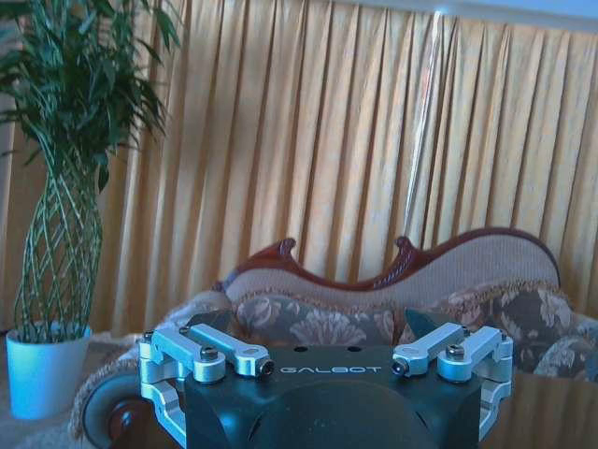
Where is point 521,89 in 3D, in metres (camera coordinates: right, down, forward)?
(1.413, -0.895, 2.326)

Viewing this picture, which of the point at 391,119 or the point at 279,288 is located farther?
the point at 391,119

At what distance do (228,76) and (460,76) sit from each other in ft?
4.789

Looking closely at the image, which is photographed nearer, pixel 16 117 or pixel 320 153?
pixel 16 117

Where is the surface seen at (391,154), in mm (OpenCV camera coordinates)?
(572, -467, 2293)

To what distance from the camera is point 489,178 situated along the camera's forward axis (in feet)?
7.723

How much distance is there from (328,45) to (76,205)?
1.695 meters

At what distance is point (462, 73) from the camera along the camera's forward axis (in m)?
2.313

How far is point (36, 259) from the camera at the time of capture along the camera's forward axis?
1602 millimetres

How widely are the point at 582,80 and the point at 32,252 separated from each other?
10.562ft

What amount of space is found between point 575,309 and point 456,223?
3.061ft

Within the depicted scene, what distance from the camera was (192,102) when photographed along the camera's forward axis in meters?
2.289

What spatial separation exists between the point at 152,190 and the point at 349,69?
1.449m

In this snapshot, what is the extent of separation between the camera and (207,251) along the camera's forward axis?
7.794 feet

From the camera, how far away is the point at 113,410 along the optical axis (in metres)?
0.923

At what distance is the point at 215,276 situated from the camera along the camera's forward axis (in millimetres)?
2367

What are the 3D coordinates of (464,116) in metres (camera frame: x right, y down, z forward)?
(1.047, -0.721, 2.328)

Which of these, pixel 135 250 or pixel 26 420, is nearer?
pixel 26 420

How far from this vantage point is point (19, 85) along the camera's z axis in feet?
5.013

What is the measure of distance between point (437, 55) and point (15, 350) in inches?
106.73

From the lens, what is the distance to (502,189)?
2.359m
